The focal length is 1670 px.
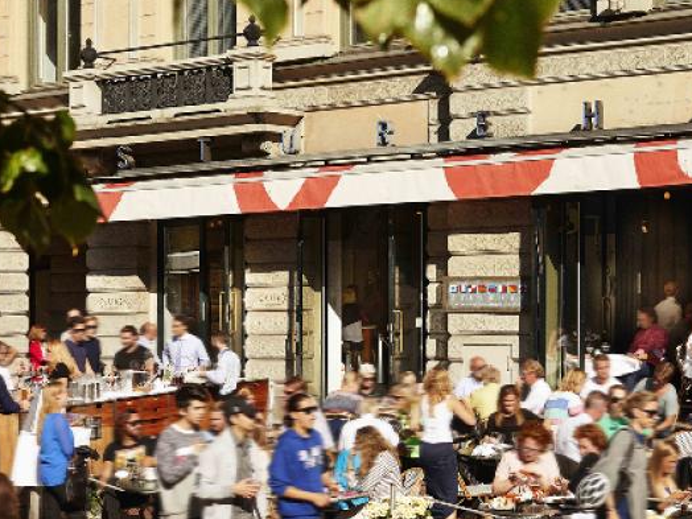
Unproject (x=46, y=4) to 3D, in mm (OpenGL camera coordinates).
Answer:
(-5335, 4546, -29647)

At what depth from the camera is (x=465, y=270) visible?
23.8 m

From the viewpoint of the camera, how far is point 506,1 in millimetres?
3382

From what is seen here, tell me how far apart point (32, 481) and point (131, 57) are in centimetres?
1422

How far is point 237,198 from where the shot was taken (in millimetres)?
25033

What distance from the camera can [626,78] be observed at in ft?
73.2

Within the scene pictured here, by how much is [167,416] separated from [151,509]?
4835 mm

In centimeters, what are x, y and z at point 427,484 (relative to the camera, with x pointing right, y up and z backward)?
(73, -203, -1513)

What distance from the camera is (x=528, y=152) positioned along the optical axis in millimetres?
22009

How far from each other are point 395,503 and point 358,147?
39.4 ft

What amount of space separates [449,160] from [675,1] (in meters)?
3.66

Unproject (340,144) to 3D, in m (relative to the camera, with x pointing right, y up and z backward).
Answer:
(-0.09, 1.75, -25.33)

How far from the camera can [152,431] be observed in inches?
801

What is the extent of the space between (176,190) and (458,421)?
9.48 meters

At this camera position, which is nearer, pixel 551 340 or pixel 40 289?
pixel 551 340

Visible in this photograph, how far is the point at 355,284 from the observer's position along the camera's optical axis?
25701 millimetres

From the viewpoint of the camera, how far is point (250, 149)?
26.0m

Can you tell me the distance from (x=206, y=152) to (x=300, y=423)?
46.4ft

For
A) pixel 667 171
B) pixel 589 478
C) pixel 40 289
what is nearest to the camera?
pixel 589 478

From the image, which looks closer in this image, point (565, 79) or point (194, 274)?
point (565, 79)

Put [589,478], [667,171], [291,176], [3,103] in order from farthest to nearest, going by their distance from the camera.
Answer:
[291,176] > [667,171] > [589,478] > [3,103]

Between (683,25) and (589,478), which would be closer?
(589,478)

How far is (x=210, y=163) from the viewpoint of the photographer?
84.7 ft
